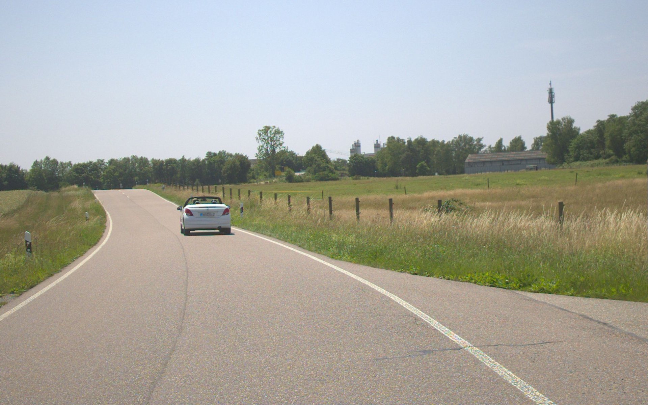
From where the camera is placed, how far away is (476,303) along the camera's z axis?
614 inches

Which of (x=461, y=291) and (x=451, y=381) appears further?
(x=461, y=291)

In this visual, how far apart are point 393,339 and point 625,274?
19.1 feet

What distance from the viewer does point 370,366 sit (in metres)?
10.0

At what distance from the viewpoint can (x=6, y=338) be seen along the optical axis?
45.4 feet

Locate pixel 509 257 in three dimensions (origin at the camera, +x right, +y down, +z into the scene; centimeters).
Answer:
(333, 103, 2053)

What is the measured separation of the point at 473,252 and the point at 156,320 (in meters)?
8.65

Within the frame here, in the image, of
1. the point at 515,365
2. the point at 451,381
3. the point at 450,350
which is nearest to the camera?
the point at 451,381

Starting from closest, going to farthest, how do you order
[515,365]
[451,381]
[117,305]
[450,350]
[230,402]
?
1. [230,402]
2. [451,381]
3. [515,365]
4. [450,350]
5. [117,305]

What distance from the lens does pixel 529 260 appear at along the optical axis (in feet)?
59.5

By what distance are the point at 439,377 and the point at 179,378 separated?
2.13m

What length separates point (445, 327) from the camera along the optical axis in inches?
501

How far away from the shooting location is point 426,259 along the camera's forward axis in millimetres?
21861

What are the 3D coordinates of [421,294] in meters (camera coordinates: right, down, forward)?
(1.45, 1.39, 16.92)

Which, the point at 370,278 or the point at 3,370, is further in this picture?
the point at 370,278

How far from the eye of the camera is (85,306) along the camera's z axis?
56.6 feet

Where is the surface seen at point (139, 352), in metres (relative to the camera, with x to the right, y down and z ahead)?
(-1.80, 1.51, 11.42)

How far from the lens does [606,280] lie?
16177mm

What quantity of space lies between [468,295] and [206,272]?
6.84 m

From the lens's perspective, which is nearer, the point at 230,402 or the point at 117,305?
the point at 230,402

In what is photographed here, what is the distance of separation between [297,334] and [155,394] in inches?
144

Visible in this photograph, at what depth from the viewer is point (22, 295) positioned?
21346 mm

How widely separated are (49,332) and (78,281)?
8.97 metres
